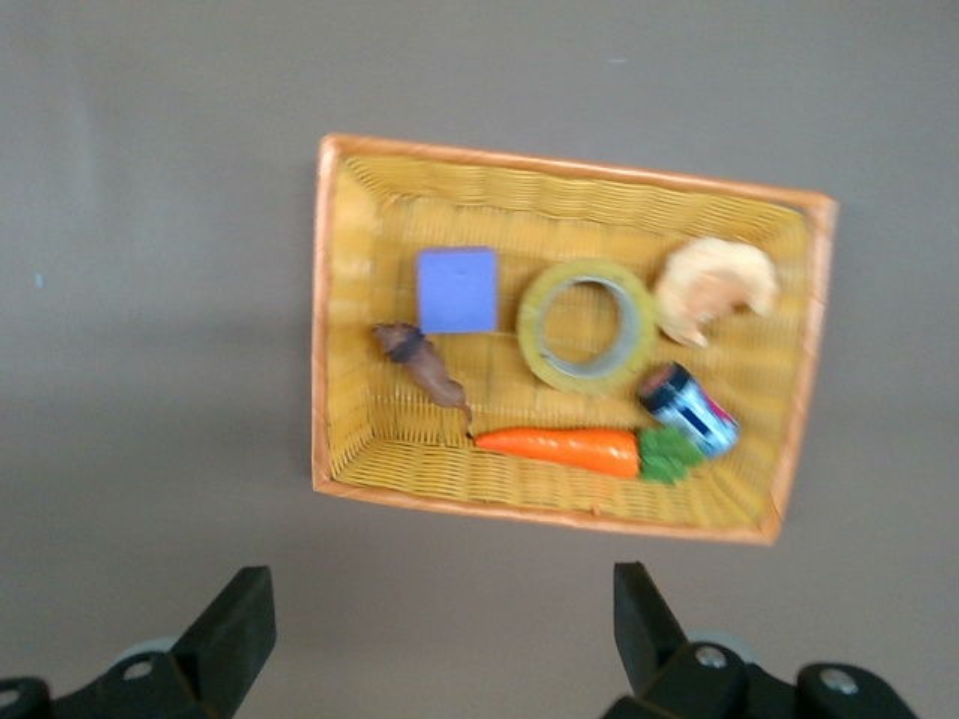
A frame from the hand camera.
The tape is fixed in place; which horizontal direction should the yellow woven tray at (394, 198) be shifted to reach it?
right
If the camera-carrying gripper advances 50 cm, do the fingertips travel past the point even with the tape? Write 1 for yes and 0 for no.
1
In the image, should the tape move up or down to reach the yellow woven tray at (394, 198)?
up
